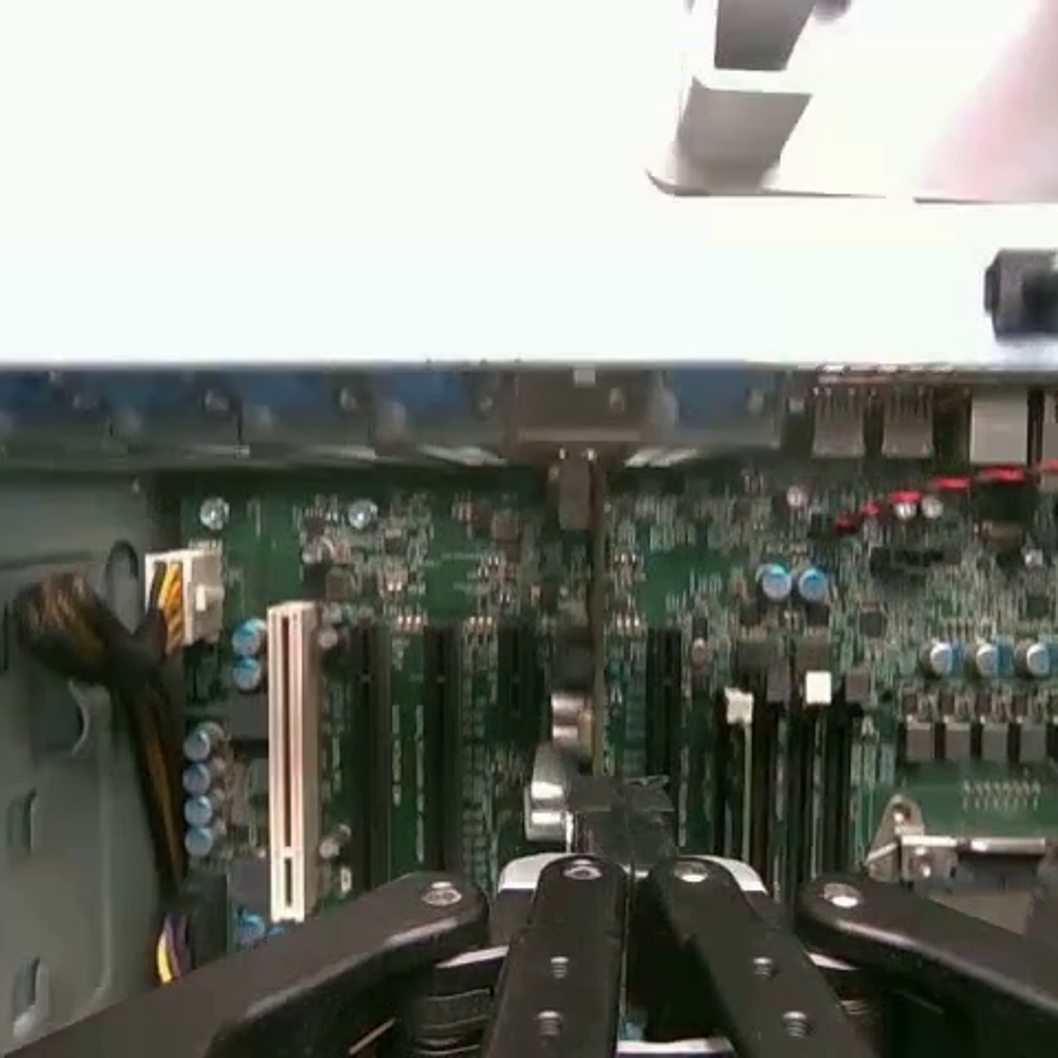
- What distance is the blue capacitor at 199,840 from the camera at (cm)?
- 23.9 cm
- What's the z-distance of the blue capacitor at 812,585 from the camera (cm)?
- 23.3 cm
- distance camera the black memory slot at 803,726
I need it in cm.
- 23.7 cm
